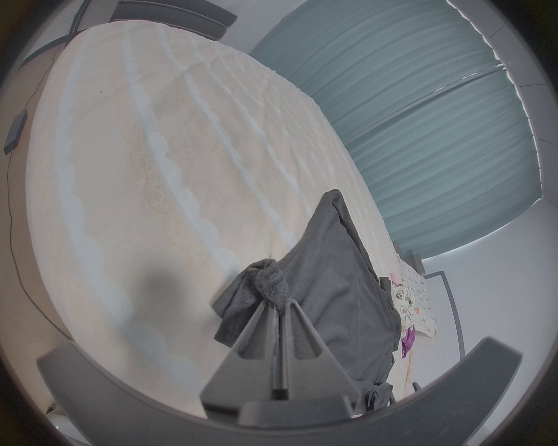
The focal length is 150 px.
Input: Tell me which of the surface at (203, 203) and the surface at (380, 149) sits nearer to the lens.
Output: The surface at (203, 203)
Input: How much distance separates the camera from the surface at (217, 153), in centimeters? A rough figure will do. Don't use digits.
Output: Fourteen centimetres
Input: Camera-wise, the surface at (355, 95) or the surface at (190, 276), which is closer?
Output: The surface at (190, 276)
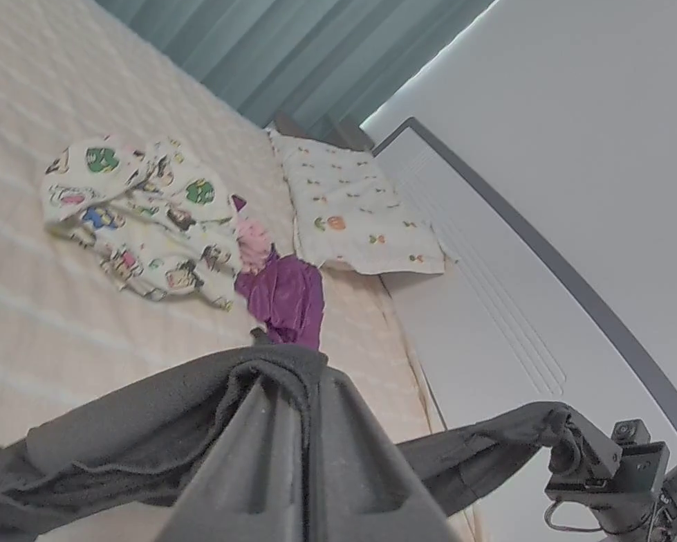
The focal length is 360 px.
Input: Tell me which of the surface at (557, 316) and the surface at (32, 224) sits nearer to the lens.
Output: The surface at (32, 224)
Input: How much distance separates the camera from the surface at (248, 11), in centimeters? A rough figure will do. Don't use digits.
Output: One hundred nineteen centimetres
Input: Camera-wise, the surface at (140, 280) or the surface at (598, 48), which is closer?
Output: The surface at (140, 280)
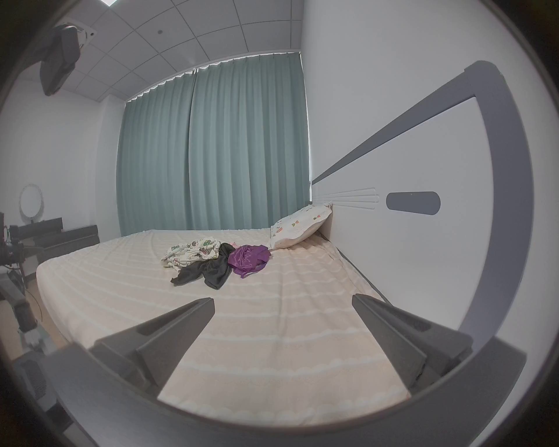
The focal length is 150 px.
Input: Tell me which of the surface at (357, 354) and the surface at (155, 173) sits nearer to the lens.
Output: The surface at (357, 354)
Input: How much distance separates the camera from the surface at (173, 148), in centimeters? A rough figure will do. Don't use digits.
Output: One hundred seventy-four centimetres
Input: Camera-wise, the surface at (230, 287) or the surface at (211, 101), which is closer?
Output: The surface at (230, 287)
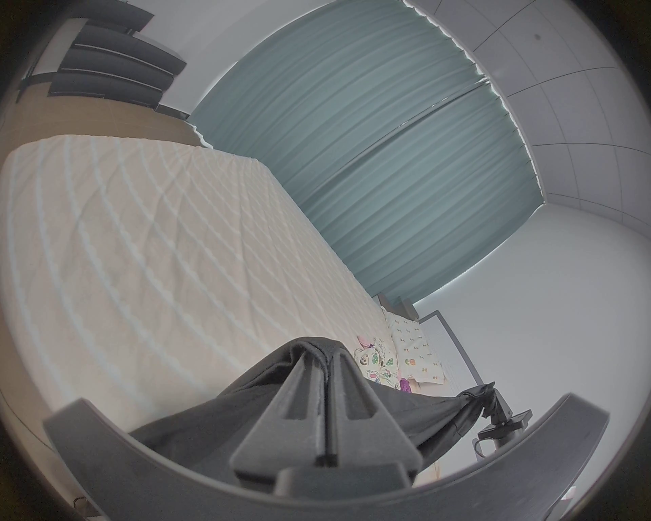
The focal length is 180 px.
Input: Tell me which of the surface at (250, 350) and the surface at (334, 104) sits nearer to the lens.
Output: The surface at (250, 350)
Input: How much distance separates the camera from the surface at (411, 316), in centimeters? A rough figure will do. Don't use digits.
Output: One hundred sixty-five centimetres
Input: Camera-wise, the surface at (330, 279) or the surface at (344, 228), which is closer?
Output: The surface at (330, 279)
